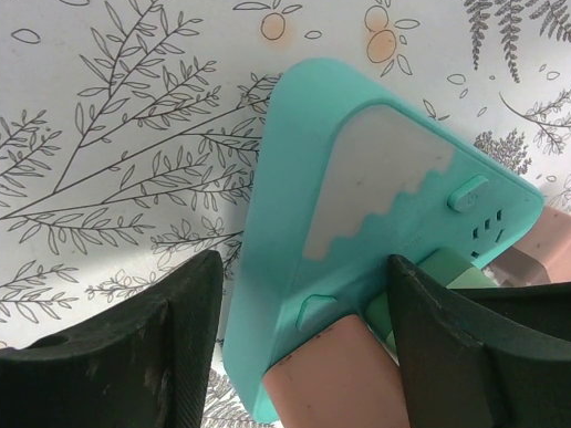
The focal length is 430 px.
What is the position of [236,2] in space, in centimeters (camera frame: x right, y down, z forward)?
(-1.5, -6.4, 13.1)

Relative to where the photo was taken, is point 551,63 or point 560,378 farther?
point 551,63

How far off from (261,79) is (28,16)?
0.067m

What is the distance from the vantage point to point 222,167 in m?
0.152

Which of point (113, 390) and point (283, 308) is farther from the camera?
point (283, 308)

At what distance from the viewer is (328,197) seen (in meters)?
0.114

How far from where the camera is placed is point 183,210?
15.3 centimetres

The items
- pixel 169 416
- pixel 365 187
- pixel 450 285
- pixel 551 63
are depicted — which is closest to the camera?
pixel 169 416

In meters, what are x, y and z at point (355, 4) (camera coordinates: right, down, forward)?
(0.024, -0.072, 0.146)

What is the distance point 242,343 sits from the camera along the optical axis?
160 millimetres

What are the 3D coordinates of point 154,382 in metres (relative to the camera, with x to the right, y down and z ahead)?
(-0.026, 0.033, 0.086)

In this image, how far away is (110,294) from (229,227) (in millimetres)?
48

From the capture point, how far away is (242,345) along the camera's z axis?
161 millimetres

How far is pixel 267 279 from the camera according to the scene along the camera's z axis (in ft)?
0.446

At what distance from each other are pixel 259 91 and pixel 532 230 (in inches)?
6.62

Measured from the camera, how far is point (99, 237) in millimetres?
145

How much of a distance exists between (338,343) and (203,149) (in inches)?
3.09

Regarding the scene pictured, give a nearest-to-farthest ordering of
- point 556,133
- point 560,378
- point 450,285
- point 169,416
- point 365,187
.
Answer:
point 560,378
point 169,416
point 365,187
point 450,285
point 556,133

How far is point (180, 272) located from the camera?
12.2 cm

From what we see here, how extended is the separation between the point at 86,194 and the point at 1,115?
0.103 feet

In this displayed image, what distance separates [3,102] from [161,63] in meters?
0.043

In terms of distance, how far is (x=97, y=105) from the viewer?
0.420ft

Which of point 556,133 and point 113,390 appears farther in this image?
point 556,133
